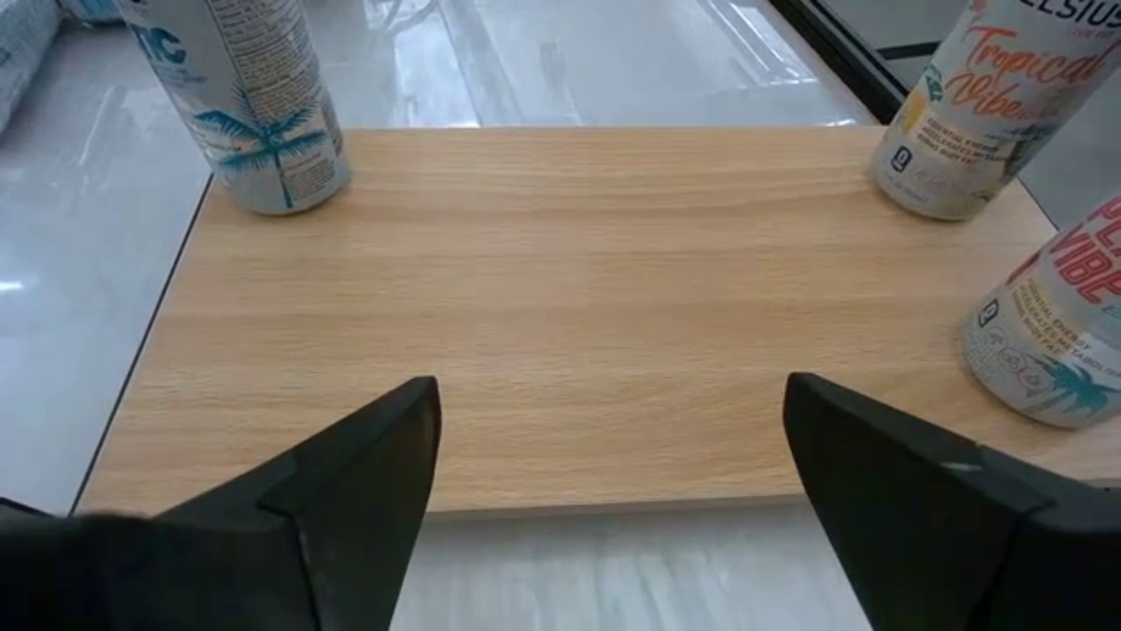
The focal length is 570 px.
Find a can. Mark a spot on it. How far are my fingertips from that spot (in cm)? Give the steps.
Where the fingertips would meet: pixel (614, 411), depth ≈ 10.9 cm
Can: pixel (1029, 51), depth ≈ 19.6 cm
Forward = object depth - fingertip depth = 19.6 - 10.9 = 8.7 cm
Right of the fingertips ≈ 15.4 cm
Down from the fingertips ≈ -11.1 cm
Distance = sqrt(forward^2 + right^2 + down^2) = sqrt(8.7^2 + 15.4^2 + (-11.1)^2) = 20.9 cm
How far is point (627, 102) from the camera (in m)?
0.390
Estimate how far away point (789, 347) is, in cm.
23.5
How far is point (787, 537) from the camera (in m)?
0.235
